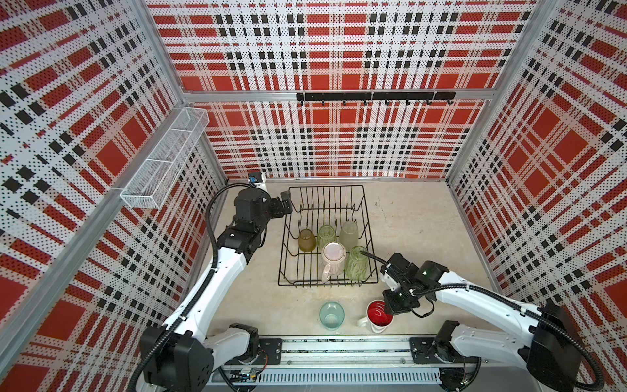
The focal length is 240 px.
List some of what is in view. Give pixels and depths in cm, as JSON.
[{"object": "teal glass cup", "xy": [331, 314], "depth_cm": 81.6}, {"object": "aluminium base rail", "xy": [355, 364], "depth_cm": 73.6}]
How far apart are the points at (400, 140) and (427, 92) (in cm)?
25.3
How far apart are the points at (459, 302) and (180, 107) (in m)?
1.085
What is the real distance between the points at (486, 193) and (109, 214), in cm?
127.6
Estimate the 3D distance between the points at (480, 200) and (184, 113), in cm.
125.6
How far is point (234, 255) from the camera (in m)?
0.513
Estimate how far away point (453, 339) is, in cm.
62.7
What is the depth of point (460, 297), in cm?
50.8
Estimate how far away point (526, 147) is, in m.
0.804
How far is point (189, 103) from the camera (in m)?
0.927
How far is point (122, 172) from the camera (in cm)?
66.2
